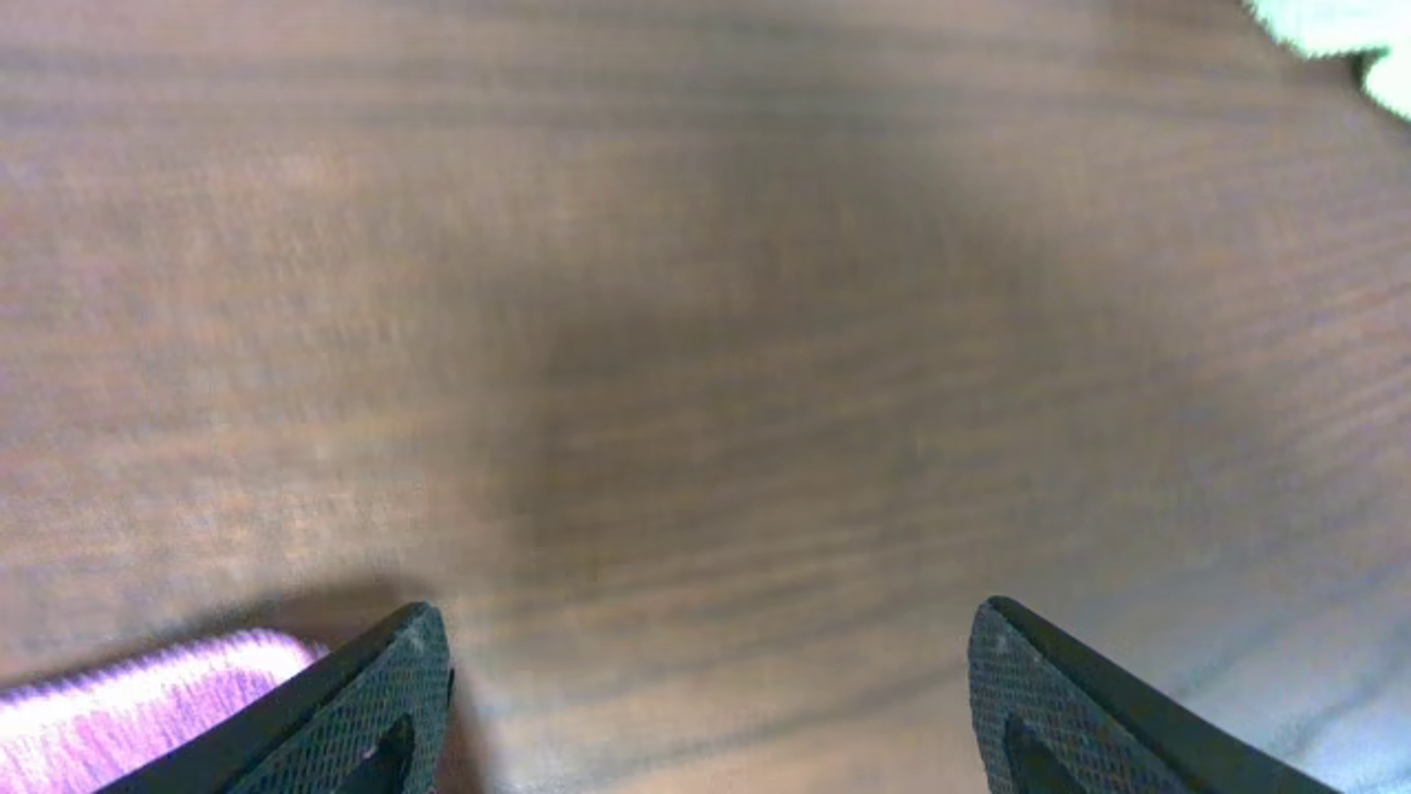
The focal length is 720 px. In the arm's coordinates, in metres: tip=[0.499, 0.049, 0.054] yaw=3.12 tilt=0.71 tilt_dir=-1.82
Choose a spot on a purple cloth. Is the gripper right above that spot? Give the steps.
Purple cloth: at (91, 724)
Where the gripper would land: (643, 629)
Error right in the picture ~ -0.102 m
Error up in the picture ~ -0.017 m
Picture right, in the arm's axes = (cos(yaw), sin(yaw)) = (cos(3.12), sin(3.12)) = (-1.000, 0.022)
Picture up, in the arm's axes = (-sin(yaw), cos(yaw)) = (-0.022, -1.000)
Move = error right * picture right + error up * picture up = -0.102 * (-1.000, 0.022) + (-0.017) * (-0.022, -1.000) = (0.102, 0.015) m
Goal = tip + move = (0.499, 0.049) + (0.102, 0.015) = (0.601, 0.064) m
Distance to move = sqrt(0.102**2 + 0.015**2) = 0.103 m
Lined up (within 0.02 m)? 0.103 >= 0.02, so no
